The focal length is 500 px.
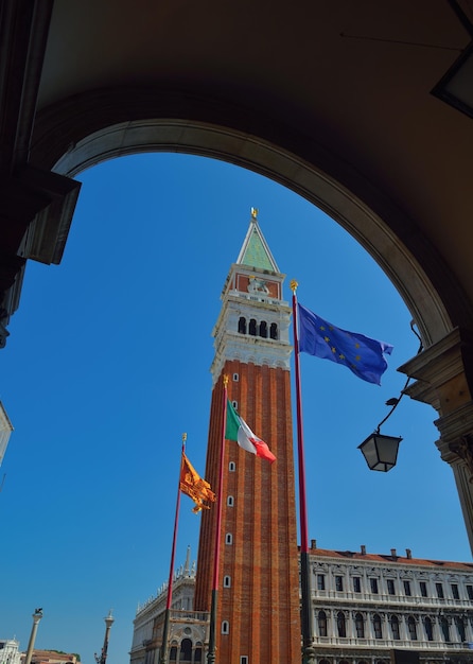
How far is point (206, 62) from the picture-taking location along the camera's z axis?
3.92 metres

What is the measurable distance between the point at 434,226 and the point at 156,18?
9.50 feet

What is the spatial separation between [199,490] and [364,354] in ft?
46.6

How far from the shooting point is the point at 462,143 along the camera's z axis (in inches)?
155

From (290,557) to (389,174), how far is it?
1460 inches

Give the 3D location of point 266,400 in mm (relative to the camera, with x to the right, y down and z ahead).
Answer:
(2554, 5781, 42656)

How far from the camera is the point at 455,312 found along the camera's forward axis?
174 inches

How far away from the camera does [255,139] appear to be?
176 inches

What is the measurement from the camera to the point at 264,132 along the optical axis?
445cm

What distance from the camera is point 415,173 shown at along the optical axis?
14.5 feet

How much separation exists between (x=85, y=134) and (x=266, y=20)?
1521mm

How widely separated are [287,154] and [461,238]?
1.72m

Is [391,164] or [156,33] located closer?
[156,33]

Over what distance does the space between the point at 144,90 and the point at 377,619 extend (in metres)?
46.2

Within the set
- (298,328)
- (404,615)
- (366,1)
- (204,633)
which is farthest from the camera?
(404,615)

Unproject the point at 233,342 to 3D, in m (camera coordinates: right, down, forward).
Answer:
(-0.23, 0.88, 43.94)

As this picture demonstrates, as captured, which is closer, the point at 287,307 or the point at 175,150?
the point at 175,150

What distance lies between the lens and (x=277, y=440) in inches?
1623

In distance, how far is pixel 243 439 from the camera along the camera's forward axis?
1661 cm

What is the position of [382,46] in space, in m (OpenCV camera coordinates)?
(1.05, -2.05, 3.63)

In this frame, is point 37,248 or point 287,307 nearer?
point 37,248

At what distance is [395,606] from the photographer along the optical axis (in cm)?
4128

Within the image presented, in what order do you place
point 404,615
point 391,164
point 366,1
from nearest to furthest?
1. point 366,1
2. point 391,164
3. point 404,615
